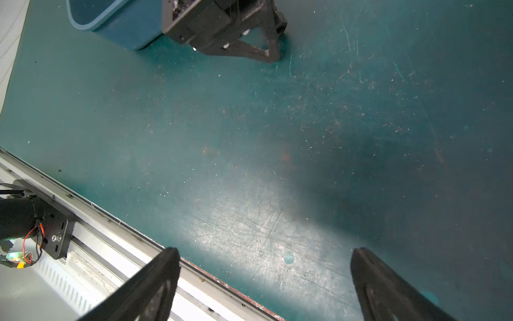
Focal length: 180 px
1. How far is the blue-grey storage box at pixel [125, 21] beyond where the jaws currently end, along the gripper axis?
21.9 centimetres forward.
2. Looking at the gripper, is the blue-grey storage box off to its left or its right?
From what I can see, left.
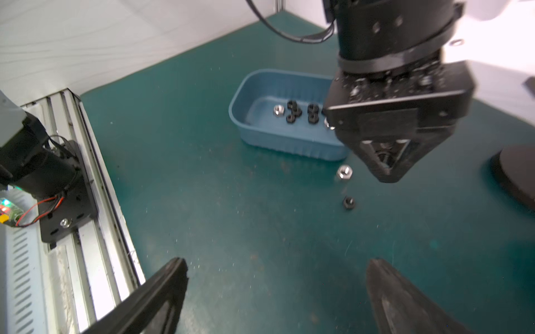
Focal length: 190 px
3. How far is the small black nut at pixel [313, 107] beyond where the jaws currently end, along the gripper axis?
37.8 centimetres forward.
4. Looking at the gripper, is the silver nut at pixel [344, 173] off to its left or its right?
From what I can see, right.
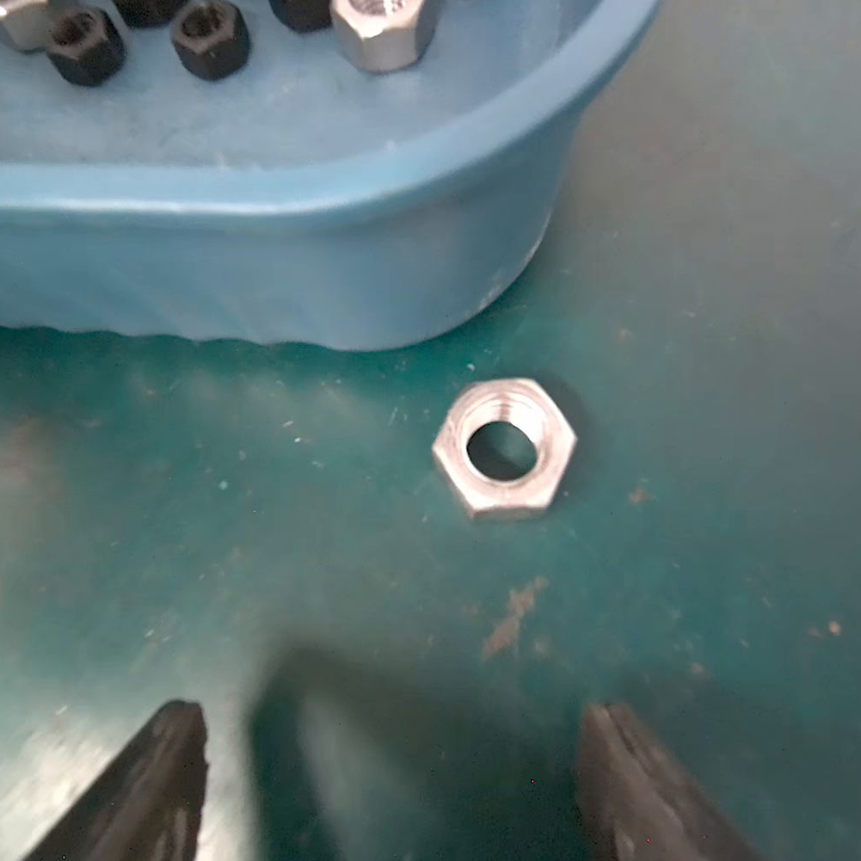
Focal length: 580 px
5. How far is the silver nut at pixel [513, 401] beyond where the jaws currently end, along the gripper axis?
4.2 centimetres forward.
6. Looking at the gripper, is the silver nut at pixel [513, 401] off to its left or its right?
From what I can see, right.
